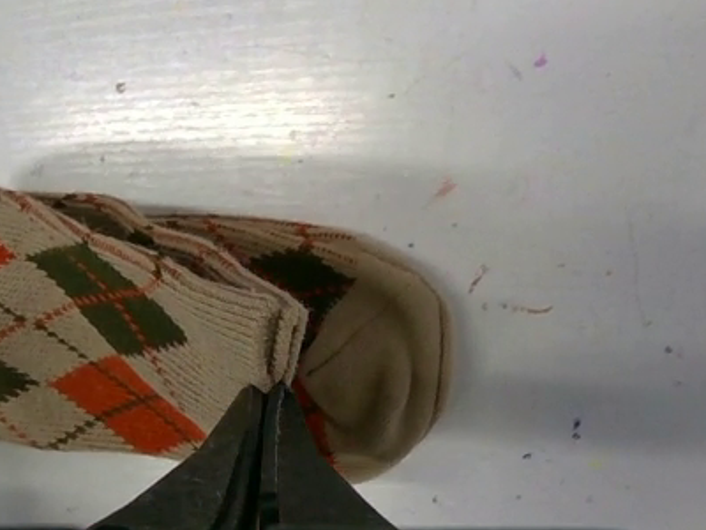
How far away does the surface at [195, 218] sit from the point where this was shot? Use cm. Round it. Say it as you would aloud.
Twenty-one centimetres
Estimate depth: the surface at [212, 514]. Use cm. Round it. Say it as you would aloud.
Eight centimetres
How far apart, point to point, are the surface at [212, 514] and the surface at [627, 442]? Use cm. Round it. Say it as you would aloud.
Sixteen centimetres
